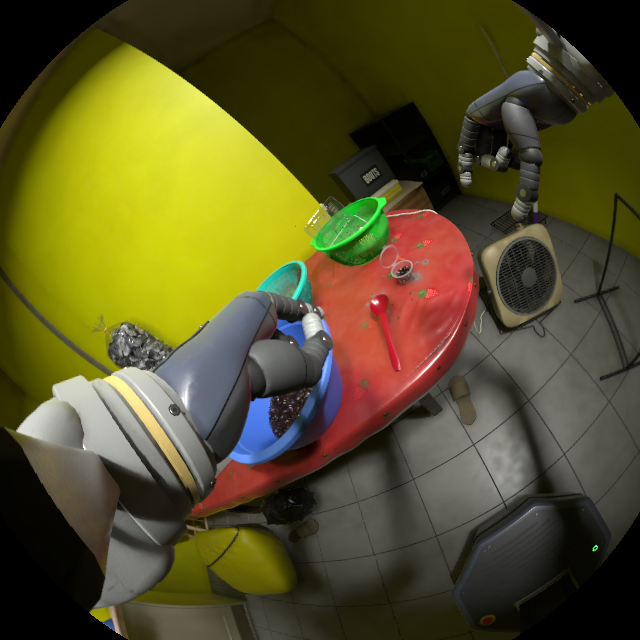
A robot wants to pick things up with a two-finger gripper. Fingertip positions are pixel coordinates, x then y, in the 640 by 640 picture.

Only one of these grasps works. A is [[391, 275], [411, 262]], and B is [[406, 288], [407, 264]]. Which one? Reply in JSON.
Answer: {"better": "B", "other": "misses"}

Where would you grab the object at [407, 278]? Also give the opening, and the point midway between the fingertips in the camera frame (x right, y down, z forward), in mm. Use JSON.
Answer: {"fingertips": [[395, 283], [417, 269]], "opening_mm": 58, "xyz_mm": [186, -94, 455]}

